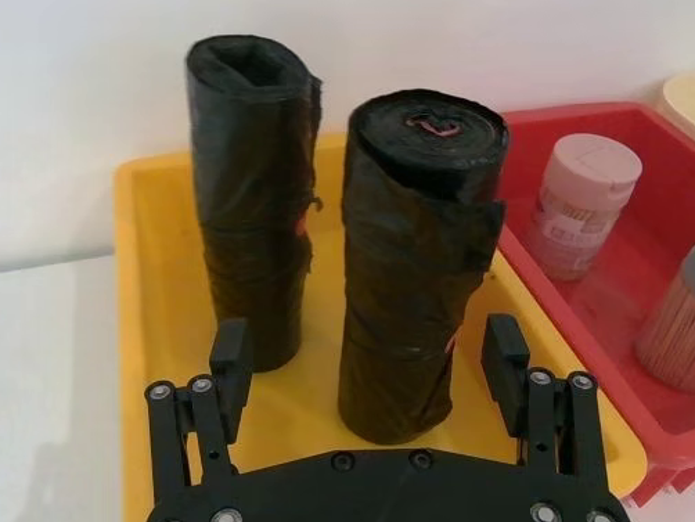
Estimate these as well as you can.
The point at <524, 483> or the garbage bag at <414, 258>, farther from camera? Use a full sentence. Of the point at <524, 483> and the garbage bag at <414, 258>, the more distant from the viewpoint is the garbage bag at <414, 258>.
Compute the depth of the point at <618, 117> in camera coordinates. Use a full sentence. Measured from the camera, the point at <618, 117> is 41 centimeters away.
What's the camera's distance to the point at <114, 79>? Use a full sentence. From the lens, the point at <114, 79> is about 27 centimeters away.
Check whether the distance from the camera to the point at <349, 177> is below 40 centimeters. Yes
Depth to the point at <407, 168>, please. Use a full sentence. The distance between the lens and the point at <407, 168> is 15 centimeters.
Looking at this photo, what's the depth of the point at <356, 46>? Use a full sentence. The range from the camera to the point at <356, 46> is 31 centimeters.
